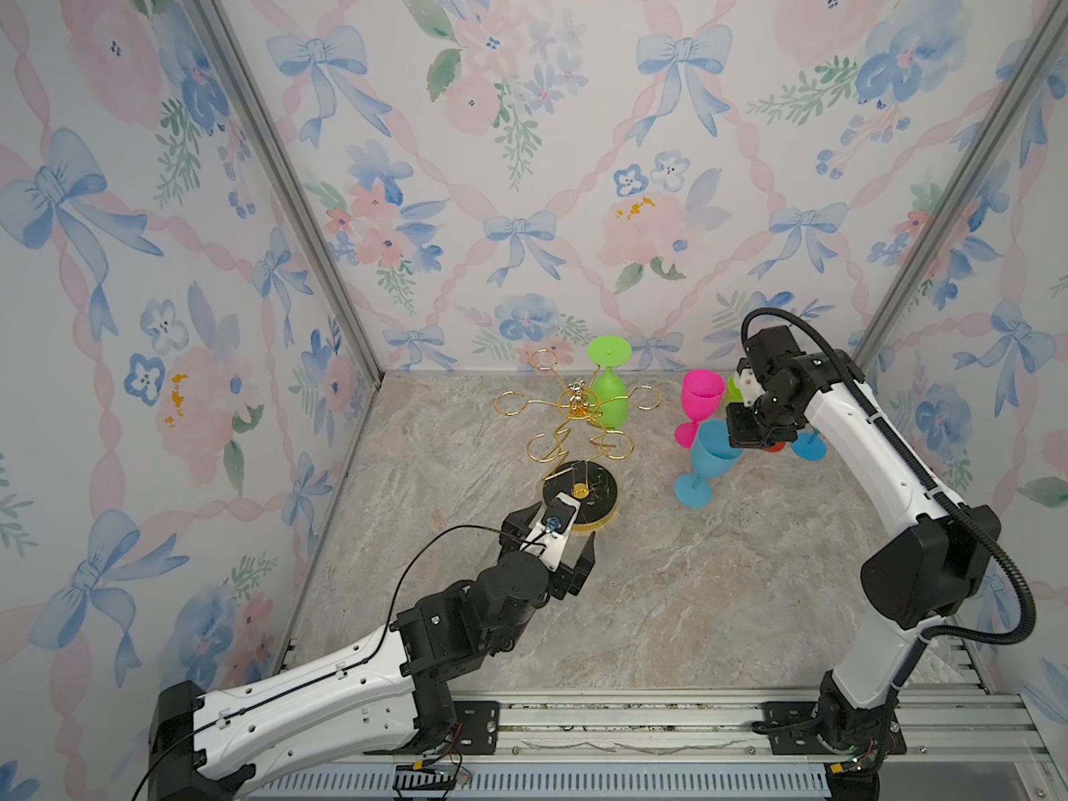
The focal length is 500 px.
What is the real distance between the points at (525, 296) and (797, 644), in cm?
85.8
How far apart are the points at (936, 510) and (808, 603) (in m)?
0.468
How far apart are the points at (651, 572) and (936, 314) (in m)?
0.754
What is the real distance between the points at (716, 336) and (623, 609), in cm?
66.5
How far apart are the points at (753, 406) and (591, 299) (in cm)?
50.1
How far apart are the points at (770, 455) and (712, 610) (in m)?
0.375
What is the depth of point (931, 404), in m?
0.998
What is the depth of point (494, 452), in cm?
108.8
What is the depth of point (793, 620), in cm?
86.5
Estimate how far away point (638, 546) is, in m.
0.954
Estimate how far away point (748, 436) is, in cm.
76.0
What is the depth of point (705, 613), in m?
0.874
